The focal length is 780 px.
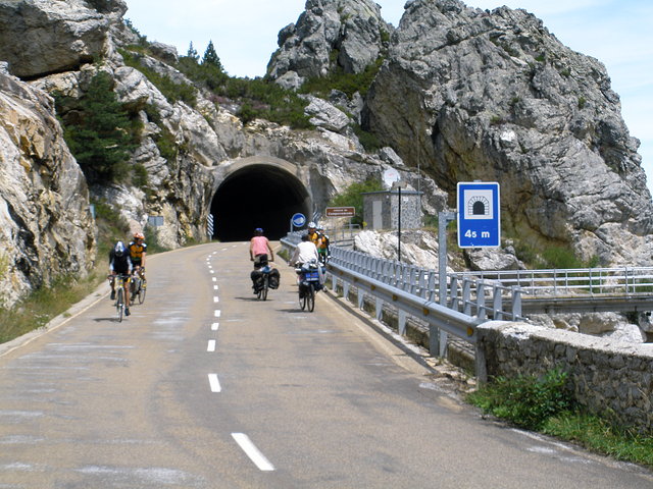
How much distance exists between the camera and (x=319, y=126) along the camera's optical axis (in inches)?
3100

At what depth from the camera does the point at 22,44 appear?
48.6 m

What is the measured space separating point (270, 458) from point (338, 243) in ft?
138

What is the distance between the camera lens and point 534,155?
75.1 metres

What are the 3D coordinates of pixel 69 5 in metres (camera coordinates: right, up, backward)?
(-16.45, 15.34, -50.16)

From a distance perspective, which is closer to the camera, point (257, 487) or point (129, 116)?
point (257, 487)

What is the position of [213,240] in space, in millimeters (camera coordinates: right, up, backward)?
(-10158, 322, -70500)

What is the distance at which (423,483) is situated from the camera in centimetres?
625

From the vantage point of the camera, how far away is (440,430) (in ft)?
27.9

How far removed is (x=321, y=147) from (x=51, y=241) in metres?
49.3

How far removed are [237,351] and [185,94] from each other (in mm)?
57755

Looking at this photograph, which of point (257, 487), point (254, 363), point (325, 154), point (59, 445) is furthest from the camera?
point (325, 154)

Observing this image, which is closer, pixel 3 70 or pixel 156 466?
pixel 156 466

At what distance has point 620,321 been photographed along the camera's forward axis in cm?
5147

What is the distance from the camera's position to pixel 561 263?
70000 mm

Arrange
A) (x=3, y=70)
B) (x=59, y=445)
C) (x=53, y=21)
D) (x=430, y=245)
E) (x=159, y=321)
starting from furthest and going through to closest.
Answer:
(x=430, y=245), (x=53, y=21), (x=3, y=70), (x=159, y=321), (x=59, y=445)

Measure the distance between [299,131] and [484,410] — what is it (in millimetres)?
67905

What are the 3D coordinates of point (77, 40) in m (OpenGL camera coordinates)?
(-15.94, 13.07, -50.00)

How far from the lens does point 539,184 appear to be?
74.2m

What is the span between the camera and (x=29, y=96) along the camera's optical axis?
27.5 metres

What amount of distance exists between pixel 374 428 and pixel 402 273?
31.8 ft

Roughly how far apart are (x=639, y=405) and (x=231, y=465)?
396cm
